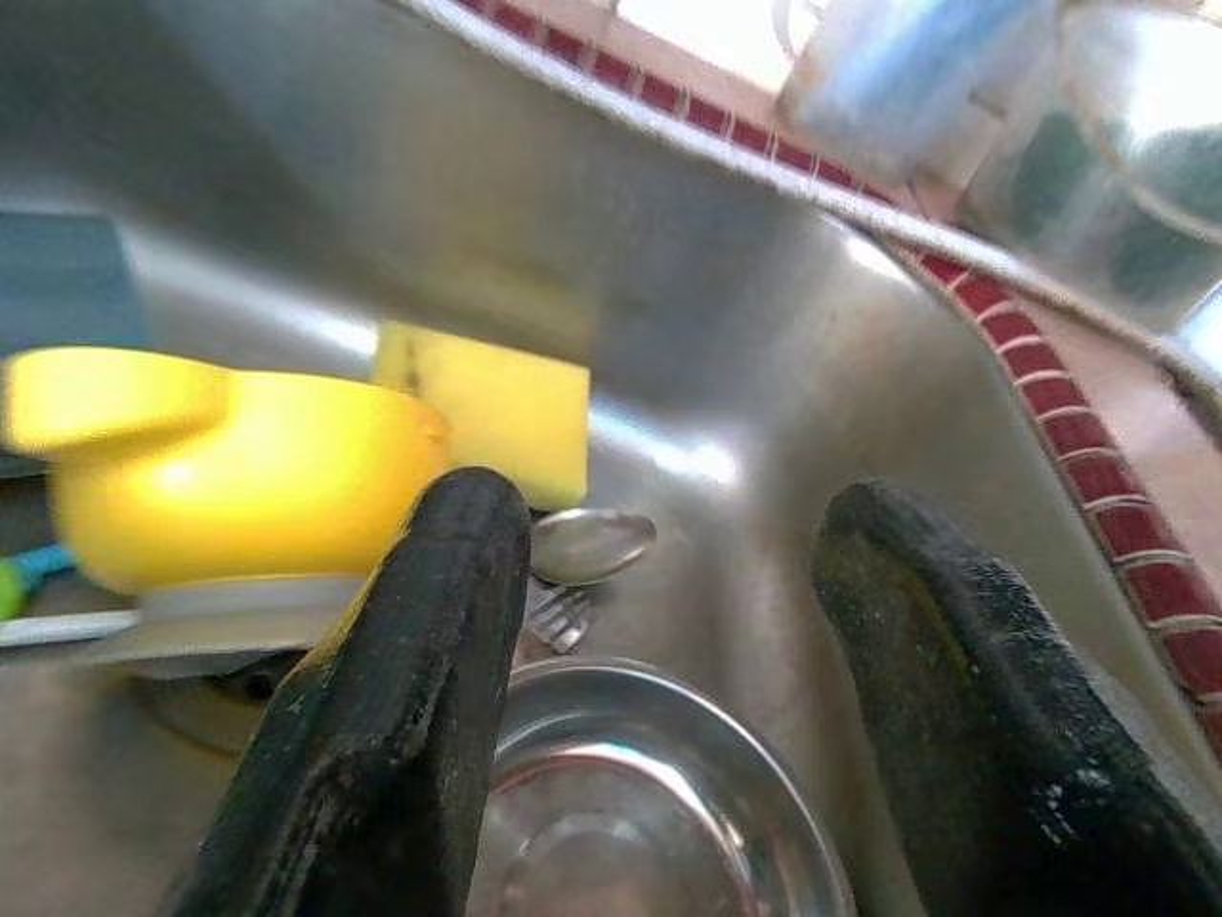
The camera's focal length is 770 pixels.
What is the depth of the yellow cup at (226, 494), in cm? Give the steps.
True size ≈ 5.2 cm
Opposite edges: (226, 369), (226, 579)
Size in the image = 579 - 369 = 210 px
Distance from the camera = focal length · true size / size in the image = 770 · 5.2 / 210 = 19.1 cm
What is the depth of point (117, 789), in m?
0.210
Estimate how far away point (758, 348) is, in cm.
32.8
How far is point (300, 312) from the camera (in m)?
0.321
